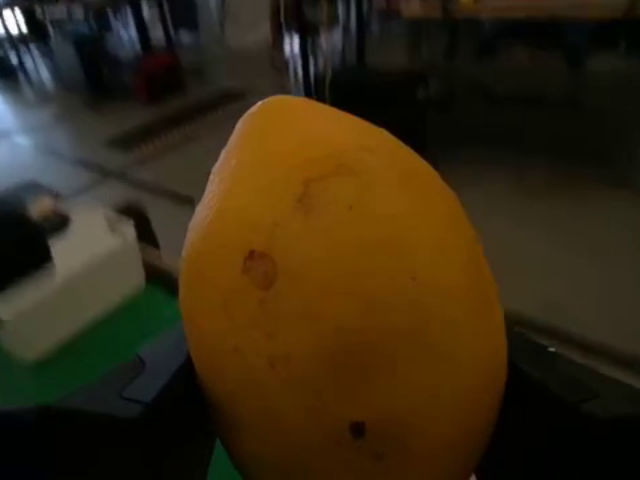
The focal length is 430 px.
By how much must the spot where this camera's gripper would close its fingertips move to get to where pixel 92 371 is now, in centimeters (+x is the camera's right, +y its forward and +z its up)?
(-25.3, 34.8, -12.4)

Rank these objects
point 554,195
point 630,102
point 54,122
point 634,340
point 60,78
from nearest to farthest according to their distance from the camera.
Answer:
point 634,340 → point 554,195 → point 630,102 → point 54,122 → point 60,78

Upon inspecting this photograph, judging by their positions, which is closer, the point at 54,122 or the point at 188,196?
the point at 188,196

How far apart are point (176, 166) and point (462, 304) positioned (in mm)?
2800

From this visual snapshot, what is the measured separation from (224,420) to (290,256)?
30mm

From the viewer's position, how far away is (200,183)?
2.47m

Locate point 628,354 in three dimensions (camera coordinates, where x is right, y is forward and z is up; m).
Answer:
(0.964, 1.404, -0.357)

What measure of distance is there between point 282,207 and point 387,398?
3.3 cm

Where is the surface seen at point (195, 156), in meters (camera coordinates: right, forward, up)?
(-0.807, 2.762, 0.538)

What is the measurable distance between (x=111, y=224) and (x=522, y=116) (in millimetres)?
2873

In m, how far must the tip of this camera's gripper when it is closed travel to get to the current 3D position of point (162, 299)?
0.48

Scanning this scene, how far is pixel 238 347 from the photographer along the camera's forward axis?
6.7 cm

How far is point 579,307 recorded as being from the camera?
1.57 m

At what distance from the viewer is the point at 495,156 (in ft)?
8.11

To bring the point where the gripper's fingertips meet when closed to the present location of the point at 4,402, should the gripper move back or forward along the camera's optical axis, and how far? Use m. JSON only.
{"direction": "forward", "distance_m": 0.322}

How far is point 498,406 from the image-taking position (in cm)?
7.1

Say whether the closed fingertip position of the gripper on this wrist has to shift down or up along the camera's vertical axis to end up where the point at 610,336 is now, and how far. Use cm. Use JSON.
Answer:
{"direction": "down", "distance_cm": 29.7}

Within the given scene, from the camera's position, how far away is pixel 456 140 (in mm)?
2657

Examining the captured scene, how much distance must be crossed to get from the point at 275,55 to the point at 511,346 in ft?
14.77

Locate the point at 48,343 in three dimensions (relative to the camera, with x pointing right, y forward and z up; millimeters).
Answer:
(-313, 478, -119)

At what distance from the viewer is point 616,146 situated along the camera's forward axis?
244.9 centimetres

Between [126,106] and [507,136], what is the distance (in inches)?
116.52

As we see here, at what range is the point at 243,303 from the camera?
6.7 cm

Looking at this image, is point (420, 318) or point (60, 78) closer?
point (420, 318)

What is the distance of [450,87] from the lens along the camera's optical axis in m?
2.79

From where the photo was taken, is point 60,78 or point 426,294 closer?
point 426,294

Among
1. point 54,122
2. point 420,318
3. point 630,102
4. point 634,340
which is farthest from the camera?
point 54,122
